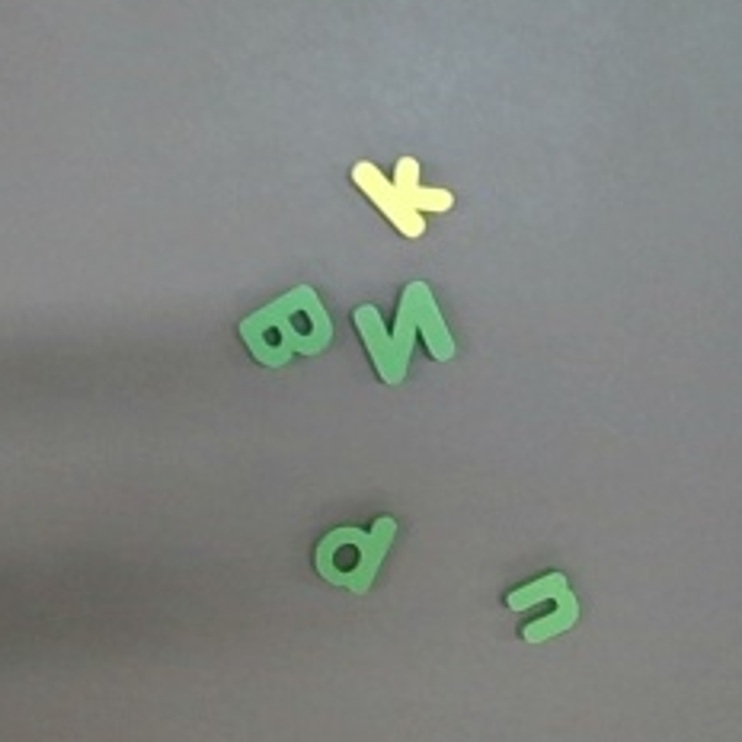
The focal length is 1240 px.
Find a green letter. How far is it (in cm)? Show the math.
Position in the image: (420, 324)
Edges: (369, 349), (441, 315)
Span in the image = sqrt((441 - 369)^2 + (349 - 315)^2) = 80 px
Real span ≈ 2.9 cm
Depth = focal length * real span / span in the image = 1240 * 2.9 / 80 = 45.0 cm
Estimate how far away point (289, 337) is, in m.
0.456
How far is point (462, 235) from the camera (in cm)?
45.4
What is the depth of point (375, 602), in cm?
47.9
